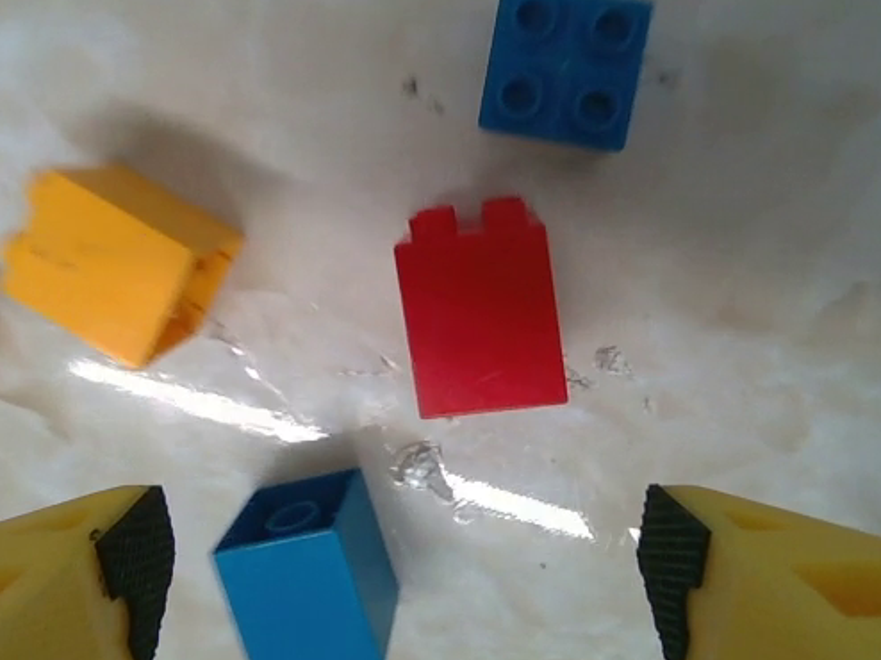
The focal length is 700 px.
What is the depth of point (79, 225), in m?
0.153
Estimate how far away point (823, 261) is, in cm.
16.5
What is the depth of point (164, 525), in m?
0.092
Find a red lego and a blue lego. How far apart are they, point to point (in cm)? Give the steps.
Red lego: at (478, 307), depth ≈ 14.5 cm
Blue lego: at (305, 596), depth ≈ 15.9 cm
Difference across the image ≈ 7.7 cm
Depth difference = 15.9 - 14.5 = 1.4 cm
Distance = √(difference across the image² + depth difference²) = √(7.7² + 1.4²) = 7.8 cm
